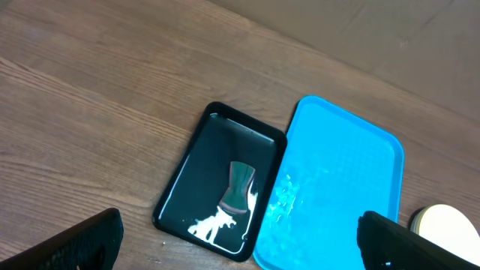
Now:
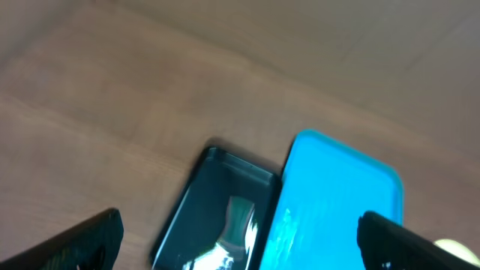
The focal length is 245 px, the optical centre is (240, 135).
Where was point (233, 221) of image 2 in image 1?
[234, 185]
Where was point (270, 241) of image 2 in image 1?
[270, 205]
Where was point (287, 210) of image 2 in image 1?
[287, 175]
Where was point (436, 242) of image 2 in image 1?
[433, 207]
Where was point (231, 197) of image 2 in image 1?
[232, 163]
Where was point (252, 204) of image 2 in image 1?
[253, 169]
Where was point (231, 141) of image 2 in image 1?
[232, 106]
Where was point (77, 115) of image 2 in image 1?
[71, 77]
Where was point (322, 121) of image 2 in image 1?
[327, 87]
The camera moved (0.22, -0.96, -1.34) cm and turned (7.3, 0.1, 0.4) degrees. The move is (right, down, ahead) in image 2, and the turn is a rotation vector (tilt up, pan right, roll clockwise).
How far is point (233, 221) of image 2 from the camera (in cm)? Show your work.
In image 1: (234, 185)
Lens distortion: small
Corrected for the turn = (234, 185) rotated by (-7.3, -0.1, -0.4) degrees = (234, 219)
Parallax in y = 219 - 221 = -2 px, too small to triangulate
Estimated depth ≈ 47.1 cm
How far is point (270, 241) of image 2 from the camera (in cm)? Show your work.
In image 1: (270, 205)
Lens distortion: small
Corrected for the turn = (270, 205) rotated by (-7.3, -0.1, -0.4) degrees = (272, 240)
Parallax in x = 272 - 270 = 2 px, too small to triangulate
Estimated depth ≈ 48.9 cm
